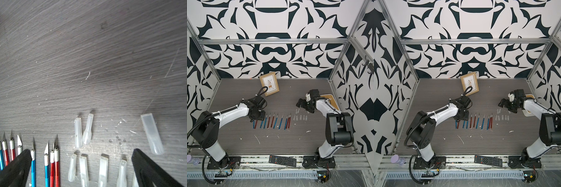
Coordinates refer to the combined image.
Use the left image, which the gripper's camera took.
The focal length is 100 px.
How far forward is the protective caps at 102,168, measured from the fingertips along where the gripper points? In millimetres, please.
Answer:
I'd say 30 millimetres.
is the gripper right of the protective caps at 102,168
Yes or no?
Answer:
No.
